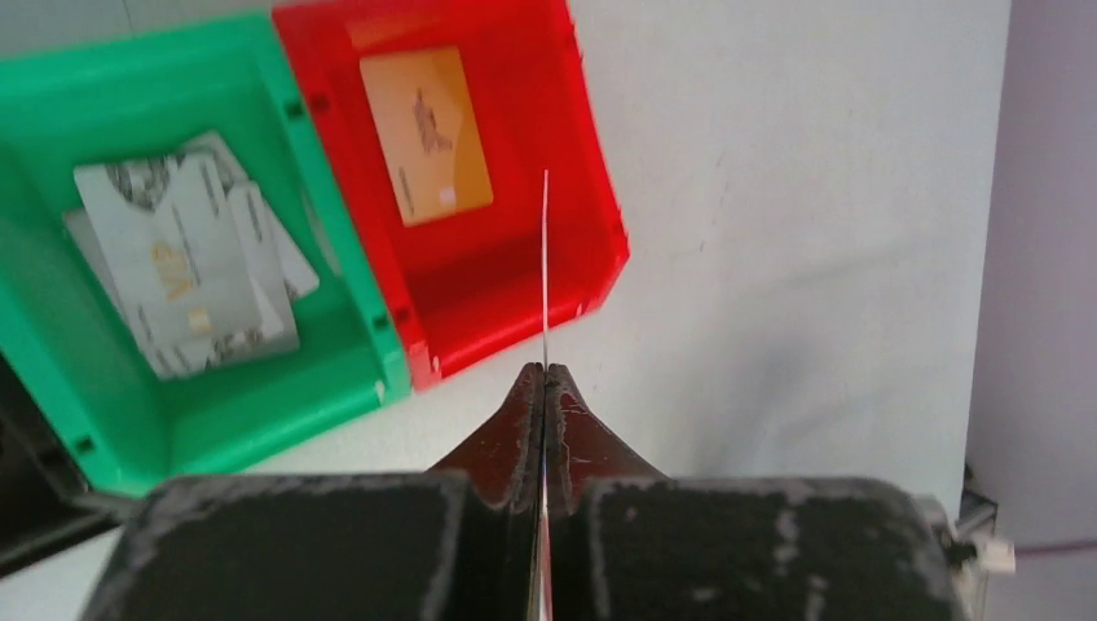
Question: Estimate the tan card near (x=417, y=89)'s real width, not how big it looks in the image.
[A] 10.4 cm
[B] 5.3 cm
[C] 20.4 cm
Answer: B

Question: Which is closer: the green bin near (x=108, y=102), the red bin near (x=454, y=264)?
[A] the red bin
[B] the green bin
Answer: B

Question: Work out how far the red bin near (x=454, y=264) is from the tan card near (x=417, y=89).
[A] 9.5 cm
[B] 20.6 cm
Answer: A

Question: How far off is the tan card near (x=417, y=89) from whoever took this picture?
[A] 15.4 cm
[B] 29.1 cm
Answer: B

